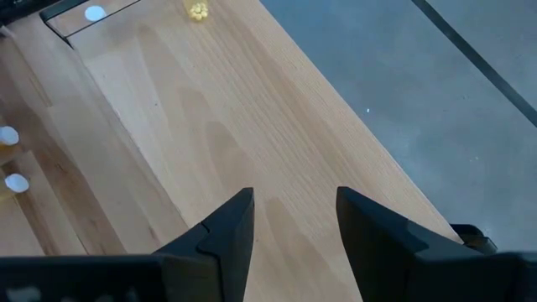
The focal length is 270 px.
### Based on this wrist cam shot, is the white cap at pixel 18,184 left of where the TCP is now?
yes

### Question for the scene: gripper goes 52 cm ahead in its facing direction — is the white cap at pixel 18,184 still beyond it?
no

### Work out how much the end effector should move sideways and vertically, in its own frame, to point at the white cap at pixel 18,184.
36.1 cm to the left, then 11.5 cm down

